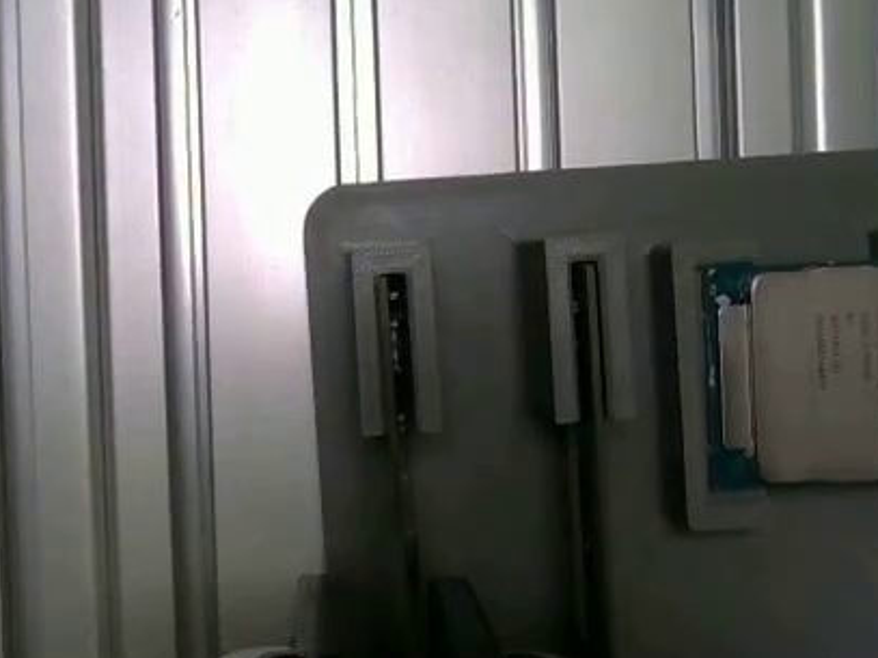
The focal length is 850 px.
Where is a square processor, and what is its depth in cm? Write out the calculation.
Position in the image: (842, 380)
Endpoints: (835, 263), (844, 481)
Apparent size = √((844 - 835)² + (481 - 263)²) = 218 px
Actual size ≈ 4.3 cm
Distance from the camera = focal length · actual size / apparent size = 850 · 4.3 / 218 = 16.8 cm
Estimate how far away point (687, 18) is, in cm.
18.5
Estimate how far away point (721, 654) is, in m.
0.179
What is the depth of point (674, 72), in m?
0.185
